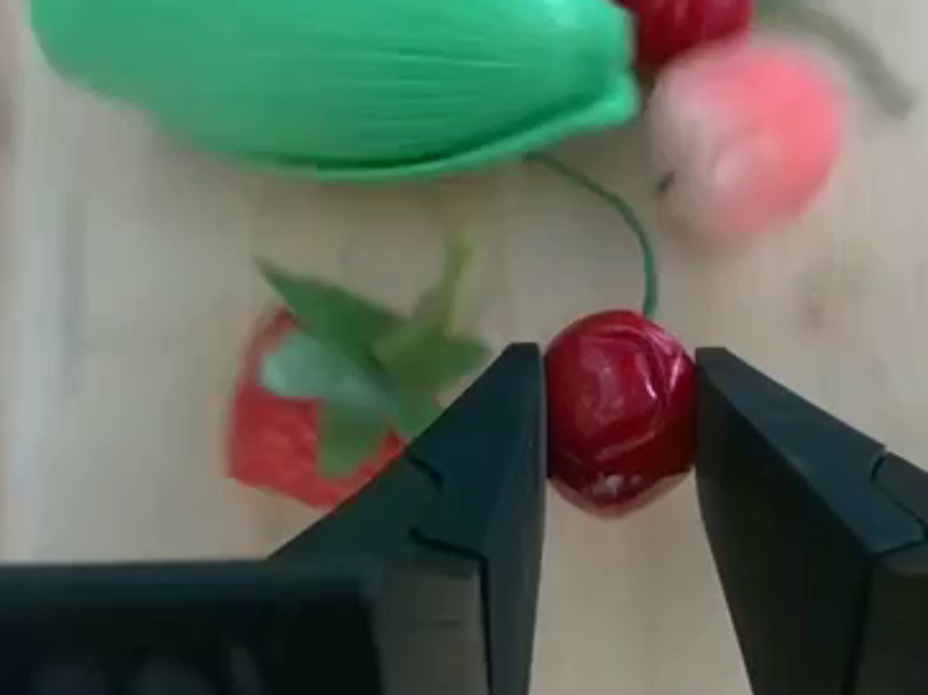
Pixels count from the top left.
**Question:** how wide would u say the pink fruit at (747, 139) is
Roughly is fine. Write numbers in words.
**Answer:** Thirty-one millimetres

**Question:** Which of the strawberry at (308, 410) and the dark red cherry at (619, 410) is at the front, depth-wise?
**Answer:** The dark red cherry

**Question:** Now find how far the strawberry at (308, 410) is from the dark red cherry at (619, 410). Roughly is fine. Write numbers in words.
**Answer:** Fifty-two millimetres

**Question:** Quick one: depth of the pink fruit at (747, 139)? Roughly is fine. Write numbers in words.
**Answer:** One hundred twenty-six millimetres

